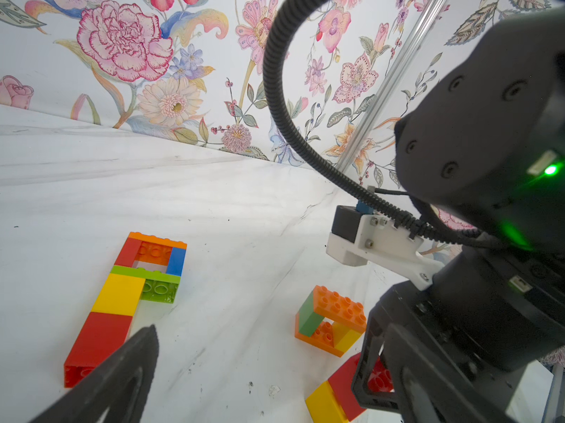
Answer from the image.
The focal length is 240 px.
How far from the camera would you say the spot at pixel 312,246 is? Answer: Depth: 46.6 centimetres.
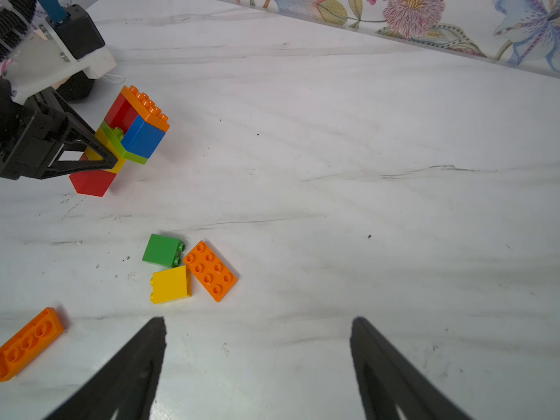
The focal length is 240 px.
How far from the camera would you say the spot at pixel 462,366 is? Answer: Depth: 24.8 centimetres.
